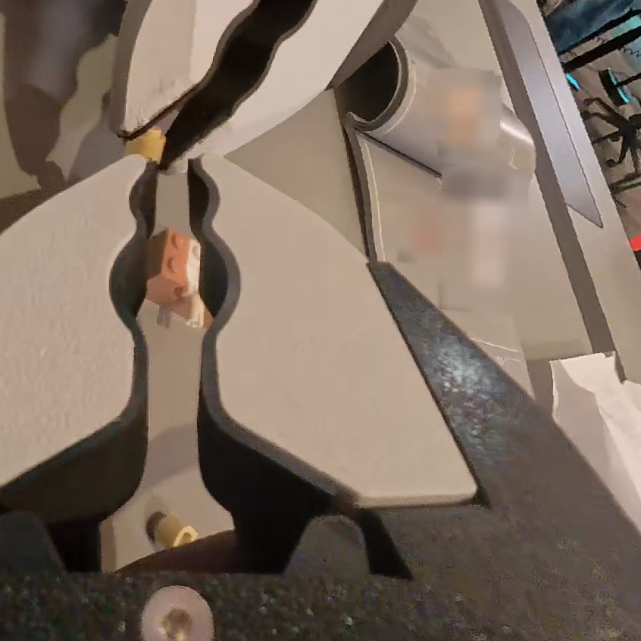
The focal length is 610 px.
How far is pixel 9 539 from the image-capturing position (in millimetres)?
58

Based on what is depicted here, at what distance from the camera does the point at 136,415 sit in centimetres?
7.2

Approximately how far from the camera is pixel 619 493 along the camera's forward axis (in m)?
0.35

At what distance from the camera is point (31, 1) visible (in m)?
0.17

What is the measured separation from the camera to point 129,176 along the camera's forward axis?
0.11 meters

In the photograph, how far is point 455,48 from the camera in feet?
1.54

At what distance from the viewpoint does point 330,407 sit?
7.8cm

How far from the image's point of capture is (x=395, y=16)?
0.18 meters
